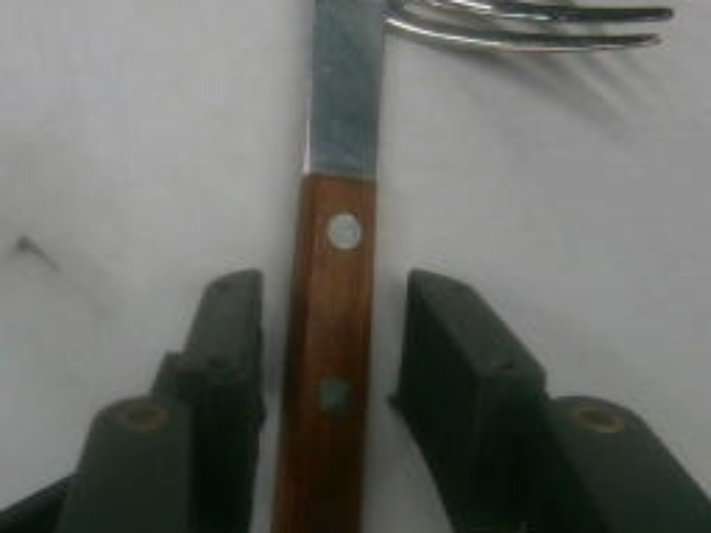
checking depth order, the knife at (333, 361) or the fork at (525, 4) nearer the camera?
the knife

How far off is the spot at (687, 392) from whoever took this picture (cm)? Roughly is fine. Spell it out.
twelve centimetres

distance from camera to the spot at (472, 46) (cm)? Roughly is fine. Spell it out.
twelve centimetres

At what distance from the camera does the spot at (199, 101) appear (cm)? Roughly is fine. Spell it out.
eleven centimetres

the camera and the spot at (704, 40) more than 30 centimetres apart? Answer yes or no.
no

How much distance separates the camera from the spot at (199, 110) (cm)? Roughly is fine. Spell it out.
eleven centimetres

Please tell me the depth of the spot at (572, 230) as seen from the camera. [cm] Roughly is fine. Spell it out.
twelve centimetres

Work out how far the spot at (414, 59) is from the camera's viewpoint. [cm] Roughly is fine. Spell it out.
twelve centimetres

